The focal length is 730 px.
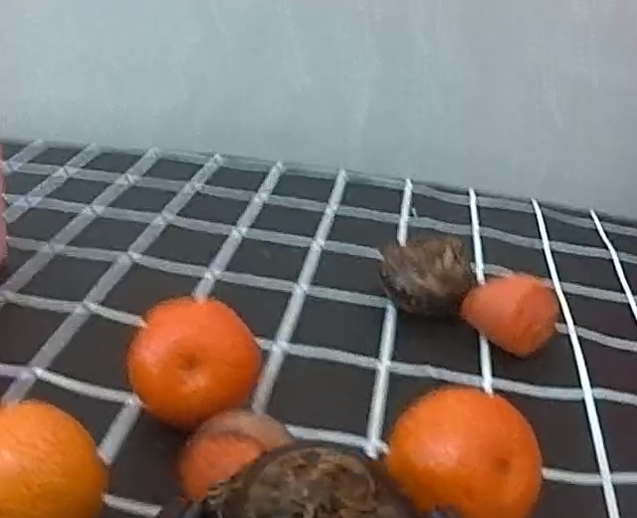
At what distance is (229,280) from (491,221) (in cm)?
16.7

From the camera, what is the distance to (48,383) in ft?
0.786

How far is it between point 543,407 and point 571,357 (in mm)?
42

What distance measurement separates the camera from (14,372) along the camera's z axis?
242mm

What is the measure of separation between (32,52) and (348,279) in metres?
0.312

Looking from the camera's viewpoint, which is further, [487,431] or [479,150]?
[479,150]

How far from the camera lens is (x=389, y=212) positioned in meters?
0.409

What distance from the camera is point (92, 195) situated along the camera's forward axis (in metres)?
0.392

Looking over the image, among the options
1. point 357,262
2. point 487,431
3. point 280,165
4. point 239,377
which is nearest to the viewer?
point 487,431

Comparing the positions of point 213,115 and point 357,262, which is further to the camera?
point 213,115

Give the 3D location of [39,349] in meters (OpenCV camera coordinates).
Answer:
(-0.102, 0.031, 0.257)

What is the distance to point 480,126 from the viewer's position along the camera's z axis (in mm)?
473

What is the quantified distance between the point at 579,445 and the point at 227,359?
12.4 cm

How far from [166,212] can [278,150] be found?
0.138m

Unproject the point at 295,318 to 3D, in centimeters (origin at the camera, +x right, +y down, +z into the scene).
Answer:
(-0.9, 2.4, 29.7)

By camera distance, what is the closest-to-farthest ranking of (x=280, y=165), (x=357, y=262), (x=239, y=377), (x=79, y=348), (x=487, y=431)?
(x=487, y=431) → (x=239, y=377) → (x=79, y=348) → (x=357, y=262) → (x=280, y=165)

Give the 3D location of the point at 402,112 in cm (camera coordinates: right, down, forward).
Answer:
(5.4, -9.6, 47.6)

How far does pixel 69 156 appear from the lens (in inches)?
17.63

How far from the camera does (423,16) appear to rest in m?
0.451

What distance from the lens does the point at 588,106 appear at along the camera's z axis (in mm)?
457

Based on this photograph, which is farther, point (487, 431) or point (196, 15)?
point (196, 15)

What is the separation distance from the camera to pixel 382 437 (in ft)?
0.771

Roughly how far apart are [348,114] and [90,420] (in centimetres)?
31.0
